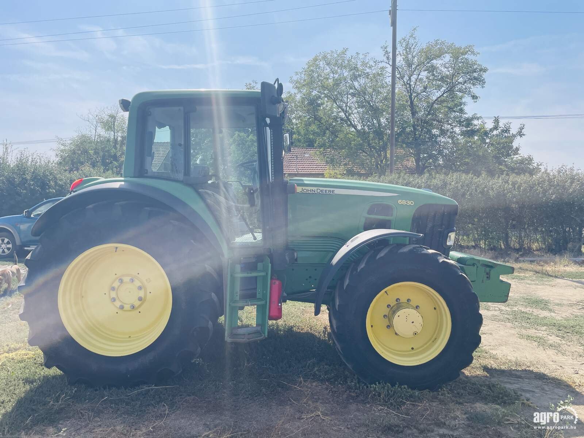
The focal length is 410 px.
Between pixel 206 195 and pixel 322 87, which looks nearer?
pixel 206 195

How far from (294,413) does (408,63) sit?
2493 centimetres

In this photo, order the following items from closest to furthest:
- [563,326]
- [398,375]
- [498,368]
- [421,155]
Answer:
[398,375] < [498,368] < [563,326] < [421,155]

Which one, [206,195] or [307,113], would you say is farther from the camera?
[307,113]

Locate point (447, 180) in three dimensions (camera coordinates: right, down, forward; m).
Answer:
(5.15, -1.29, 13.56)

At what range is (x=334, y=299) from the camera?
11.3 feet

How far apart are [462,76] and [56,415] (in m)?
26.0

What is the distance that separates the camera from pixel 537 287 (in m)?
7.92

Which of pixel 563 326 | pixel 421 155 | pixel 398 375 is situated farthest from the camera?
pixel 421 155

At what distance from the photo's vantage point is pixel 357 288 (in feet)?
11.0

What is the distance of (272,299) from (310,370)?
0.75m

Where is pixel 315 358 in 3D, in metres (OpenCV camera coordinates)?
(0.22, 1.34, 3.91)

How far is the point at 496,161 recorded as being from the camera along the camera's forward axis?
983 inches

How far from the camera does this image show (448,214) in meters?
4.39

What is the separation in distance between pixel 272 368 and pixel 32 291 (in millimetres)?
2087

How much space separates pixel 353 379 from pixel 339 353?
0.86ft

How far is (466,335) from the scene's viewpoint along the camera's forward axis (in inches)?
131

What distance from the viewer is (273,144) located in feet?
12.0

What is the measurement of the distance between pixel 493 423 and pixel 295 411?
1.40m

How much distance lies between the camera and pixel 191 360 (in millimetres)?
3289

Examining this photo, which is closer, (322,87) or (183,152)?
(183,152)

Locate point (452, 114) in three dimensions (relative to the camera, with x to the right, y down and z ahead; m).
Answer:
(9.41, -6.17, 24.06)

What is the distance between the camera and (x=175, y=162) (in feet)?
12.3
